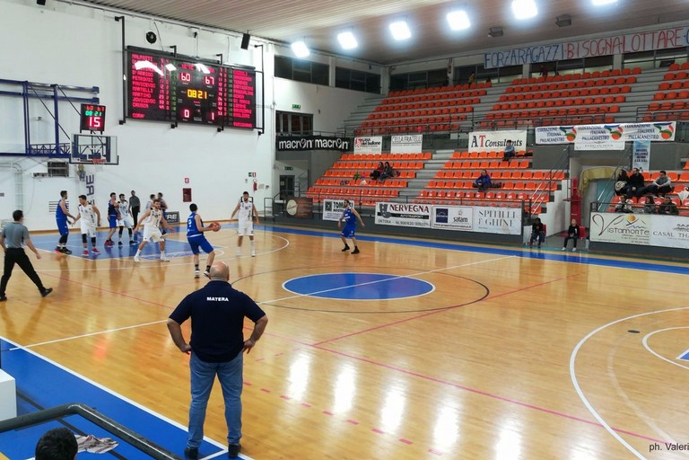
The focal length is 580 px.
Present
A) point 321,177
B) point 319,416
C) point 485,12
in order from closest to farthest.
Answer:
1. point 319,416
2. point 485,12
3. point 321,177

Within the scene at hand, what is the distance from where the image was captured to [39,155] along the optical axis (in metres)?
21.8

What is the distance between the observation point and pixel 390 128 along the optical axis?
32.0 meters

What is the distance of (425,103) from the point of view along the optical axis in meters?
32.9

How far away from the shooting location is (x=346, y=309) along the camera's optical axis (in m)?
10.5

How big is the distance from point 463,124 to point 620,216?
12.8 metres

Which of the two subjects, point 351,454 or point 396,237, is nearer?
point 351,454

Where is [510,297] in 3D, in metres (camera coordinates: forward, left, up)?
(11.59, -3.28, -1.34)

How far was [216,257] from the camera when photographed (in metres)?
16.8

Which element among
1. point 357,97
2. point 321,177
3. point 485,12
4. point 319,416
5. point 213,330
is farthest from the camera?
point 357,97

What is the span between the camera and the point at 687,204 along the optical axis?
61.5 ft

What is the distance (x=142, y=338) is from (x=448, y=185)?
1848 cm

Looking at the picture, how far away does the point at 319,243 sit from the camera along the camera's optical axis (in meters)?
20.8

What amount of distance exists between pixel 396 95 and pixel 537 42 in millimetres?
8748

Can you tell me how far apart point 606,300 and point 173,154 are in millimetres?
20559

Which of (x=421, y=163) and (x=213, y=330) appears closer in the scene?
(x=213, y=330)

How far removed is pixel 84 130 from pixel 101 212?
366 centimetres

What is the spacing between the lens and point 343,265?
15664mm

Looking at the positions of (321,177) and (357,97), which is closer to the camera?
(321,177)

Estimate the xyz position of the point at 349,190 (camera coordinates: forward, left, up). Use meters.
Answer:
(27.86, -0.24, 1.86)

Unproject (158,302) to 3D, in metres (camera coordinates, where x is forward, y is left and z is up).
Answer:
(10.90, 3.47, -1.35)

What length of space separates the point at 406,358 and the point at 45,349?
487cm

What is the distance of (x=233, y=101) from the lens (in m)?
28.0
